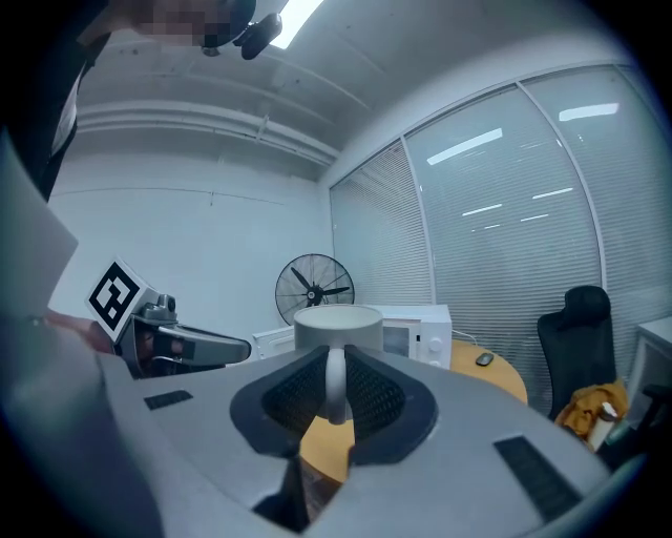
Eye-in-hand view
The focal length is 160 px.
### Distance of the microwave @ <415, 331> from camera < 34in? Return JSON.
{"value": true}

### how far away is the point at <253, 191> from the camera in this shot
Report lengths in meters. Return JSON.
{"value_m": 1.63}

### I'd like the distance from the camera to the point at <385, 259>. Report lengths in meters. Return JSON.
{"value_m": 1.33}

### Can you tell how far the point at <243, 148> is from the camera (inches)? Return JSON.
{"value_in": 62}

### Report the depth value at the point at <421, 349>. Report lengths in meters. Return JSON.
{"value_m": 0.45}

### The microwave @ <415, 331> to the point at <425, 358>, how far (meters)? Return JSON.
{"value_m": 0.10}

